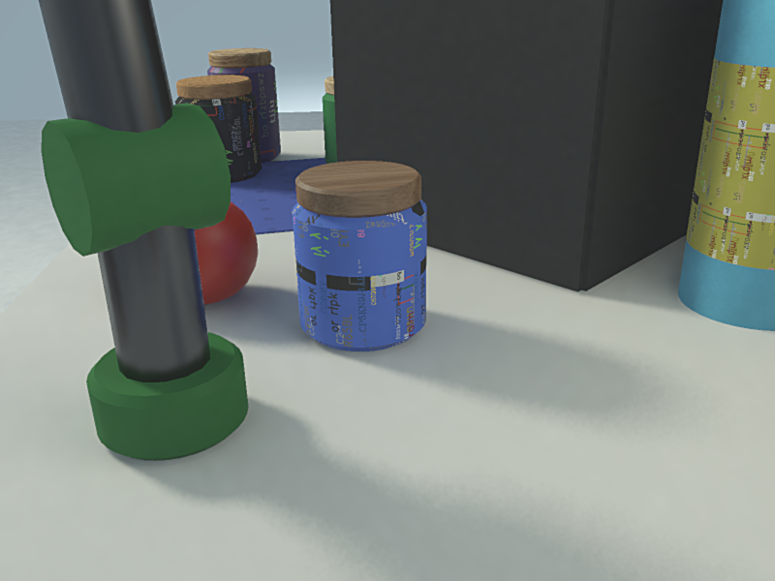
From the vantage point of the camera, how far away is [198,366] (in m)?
0.346

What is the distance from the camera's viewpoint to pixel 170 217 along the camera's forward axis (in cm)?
30.9

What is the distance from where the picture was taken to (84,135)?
0.943 feet

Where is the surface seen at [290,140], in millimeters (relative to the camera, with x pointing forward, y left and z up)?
(982, 130, 200)

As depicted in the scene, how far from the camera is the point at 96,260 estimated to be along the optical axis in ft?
1.905

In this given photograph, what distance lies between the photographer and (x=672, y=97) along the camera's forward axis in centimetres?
52.0

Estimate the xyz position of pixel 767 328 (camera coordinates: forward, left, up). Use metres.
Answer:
(0.450, -0.233, -0.023)

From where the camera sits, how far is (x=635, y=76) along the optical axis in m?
0.472

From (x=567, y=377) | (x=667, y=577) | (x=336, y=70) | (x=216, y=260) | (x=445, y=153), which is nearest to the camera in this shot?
(x=667, y=577)

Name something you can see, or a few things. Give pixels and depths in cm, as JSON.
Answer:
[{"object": "jar", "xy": [360, 254], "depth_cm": 40.4}]

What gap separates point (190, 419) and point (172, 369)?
0.081 feet

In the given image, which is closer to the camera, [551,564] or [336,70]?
[551,564]

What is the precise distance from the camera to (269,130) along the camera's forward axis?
2.794 ft

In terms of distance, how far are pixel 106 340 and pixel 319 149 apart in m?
0.528

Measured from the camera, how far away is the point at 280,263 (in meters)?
0.568

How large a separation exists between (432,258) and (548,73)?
16.9 cm

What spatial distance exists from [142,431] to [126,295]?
6.2cm

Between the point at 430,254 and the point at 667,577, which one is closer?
the point at 667,577
